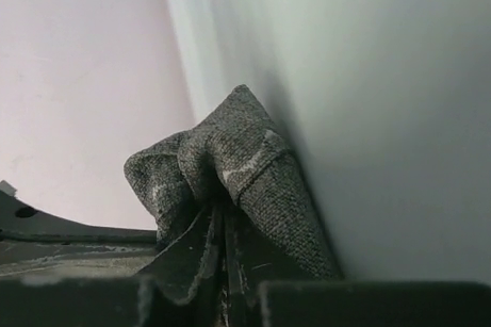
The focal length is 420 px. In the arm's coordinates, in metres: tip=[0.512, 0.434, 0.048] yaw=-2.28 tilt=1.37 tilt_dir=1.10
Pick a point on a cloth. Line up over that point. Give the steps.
Cloth: at (235, 152)
Spot straight below the gripper: (225, 201)
Error right in the image: about -0.005 m (measured in the arm's xy plane; from this camera angle, the point appears right of the landing spot)
Error up in the image: about 0.029 m
Image right, in the arm's axes = (cos(yaw), sin(yaw)) = (cos(-2.28), sin(-2.28)) = (-0.651, -0.759)
Image up, in the arm's axes = (-sin(yaw), cos(yaw)) = (0.759, -0.651)
Move = error right * image right + error up * image up = -0.005 * (-0.651, -0.759) + 0.029 * (0.759, -0.651) = (0.025, -0.015) m
New position = tip + move = (0.512, 0.434) + (0.025, -0.015) = (0.537, 0.419) m
Length of the move = sqrt(0.025^2 + (-0.015)^2) = 0.029 m
Lined up already (within 0.02 m)? 0.029 >= 0.02, so no
